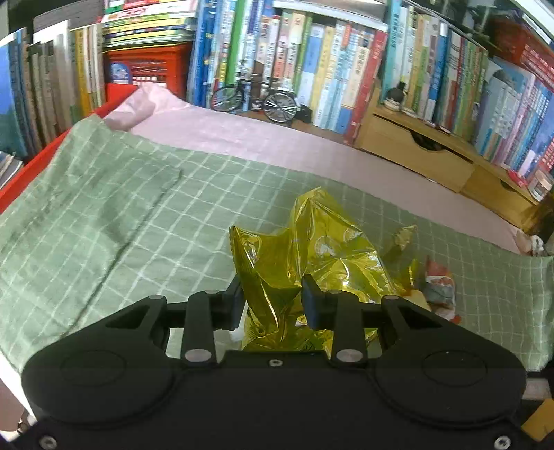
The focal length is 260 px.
| farther item, the surface at [268, 346] vs the surface at [425, 355] | The surface at [268, 346]. |
| the surface at [459, 87] distance from the surface at [298, 15] | 13.4 inches. |
| the surface at [425, 355]–the surface at [268, 346] distance | 4.1 inches. |
| nearer the camera, the surface at [459, 87] or the surface at [296, 255] | The surface at [296, 255]. |
| measured distance the surface at [160, 189] to the surface at [299, 31] | 14.2 inches. |
| camera-to-surface at [299, 31] distance | 14.8 inches. |
| the surface at [298, 15] camera depth | 13.8 inches. |
| the surface at [160, 189] camera depth | 12.3 inches. |
